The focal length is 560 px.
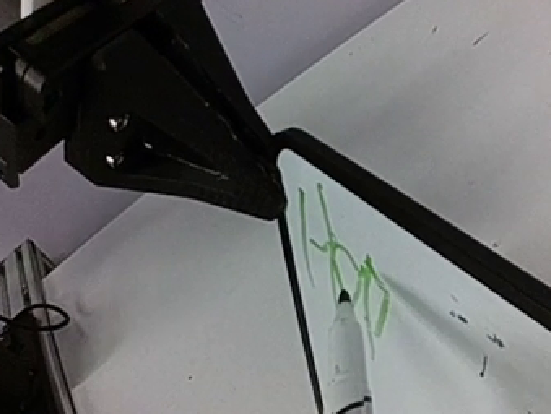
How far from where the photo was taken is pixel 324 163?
0.15 m

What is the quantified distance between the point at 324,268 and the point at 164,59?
0.09 m

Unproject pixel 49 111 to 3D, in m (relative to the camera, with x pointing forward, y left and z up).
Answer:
(0.169, 0.073, 0.030)

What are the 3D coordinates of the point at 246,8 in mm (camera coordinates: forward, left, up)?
(587, 35, 216)

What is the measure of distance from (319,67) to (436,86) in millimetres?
163

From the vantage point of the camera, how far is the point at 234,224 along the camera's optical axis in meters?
0.50

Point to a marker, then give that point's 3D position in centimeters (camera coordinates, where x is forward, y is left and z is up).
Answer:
(345, 379), at (11.0, -1.4, -3.5)

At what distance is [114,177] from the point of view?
20.7 cm

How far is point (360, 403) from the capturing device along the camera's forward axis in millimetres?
104

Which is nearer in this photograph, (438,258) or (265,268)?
(438,258)

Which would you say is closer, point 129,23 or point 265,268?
point 129,23

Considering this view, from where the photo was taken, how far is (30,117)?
0.17 m

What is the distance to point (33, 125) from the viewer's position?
17.5 centimetres

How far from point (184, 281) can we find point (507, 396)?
0.39 m

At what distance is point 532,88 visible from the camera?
0.44m

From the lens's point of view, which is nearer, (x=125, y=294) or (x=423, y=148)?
(x=423, y=148)

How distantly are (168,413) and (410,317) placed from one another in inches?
11.86

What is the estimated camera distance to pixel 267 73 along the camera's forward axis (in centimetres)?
63.5
